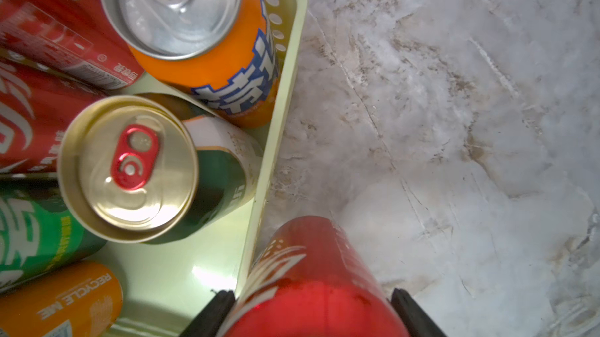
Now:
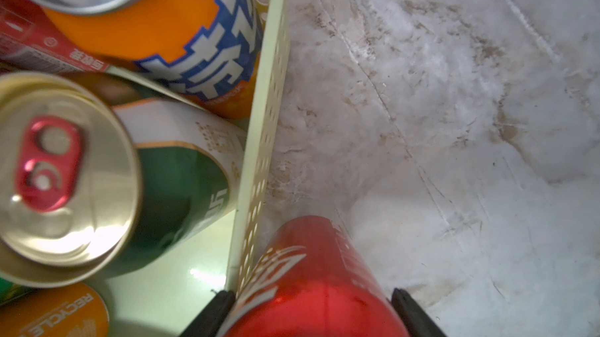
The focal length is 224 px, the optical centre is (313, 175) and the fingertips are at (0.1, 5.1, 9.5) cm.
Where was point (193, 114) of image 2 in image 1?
[225, 126]
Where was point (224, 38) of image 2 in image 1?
[254, 73]
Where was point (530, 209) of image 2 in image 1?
[493, 218]
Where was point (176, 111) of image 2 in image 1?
[217, 124]
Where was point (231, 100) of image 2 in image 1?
[248, 114]
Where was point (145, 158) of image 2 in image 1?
[200, 157]
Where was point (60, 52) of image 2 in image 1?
[107, 66]
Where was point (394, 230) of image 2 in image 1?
[378, 231]
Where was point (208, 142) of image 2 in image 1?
[236, 147]
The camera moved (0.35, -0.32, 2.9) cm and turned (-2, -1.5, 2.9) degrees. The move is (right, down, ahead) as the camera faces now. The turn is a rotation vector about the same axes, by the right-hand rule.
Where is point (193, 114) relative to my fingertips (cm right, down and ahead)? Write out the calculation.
Match in image 1: (225, 126)
Lens distortion: small
Corrected for the turn = (225, 126) rotated by (2, 1.5, -2.9) degrees = (228, 123)
Disparity in x = 228 − 193 = 35 px
Pixels from centre = 228 − 313 = -85 px
Depth = (focal length × move right − pixels from centre × move ahead) ÷ disparity = (224 × 0.35 − (-85) × 2.9) ÷ 35 = (78.4 − (-246.5)) ÷ 35 = 324.9 ÷ 35 = 9.3 cm
Right of the camera ≈ -5.0 cm
Down from the camera ≈ -2.3 cm
From the fingertips = (right, down, depth) − fingertips = (-5.0, -2.3, 9.3) − (0.1, 5.1, 9.5) = (-5.1, -7.4, -0.2) cm
Would the fingertips close on that exact spot? no
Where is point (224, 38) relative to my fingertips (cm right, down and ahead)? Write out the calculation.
Match in image 1: (254, 73)
Lens distortion: small
Corrected for the turn = (254, 73) rotated by (2, 1.5, -2.9) degrees = (254, 67)
Disparity in x = 254 − 224 = 30 px
Pixels from centre = 254 − 313 = -59 px
Depth = (focal length × move right − pixels from centre × move ahead) ÷ disparity = (224 × 0.35 − (-59) × 2.9) ÷ 30 = (78.4 − (-171.1)) ÷ 30 = 249.5 ÷ 30 = 8.3 cm
Right of the camera ≈ -3.3 cm
Down from the camera ≈ -4.7 cm
From the fingertips = (right, down, depth) − fingertips = (-3.3, -4.7, 8.3) − (0.1, 5.1, 9.5) = (-3.4, -9.8, -1.2) cm
Would the fingertips close on that exact spot? no
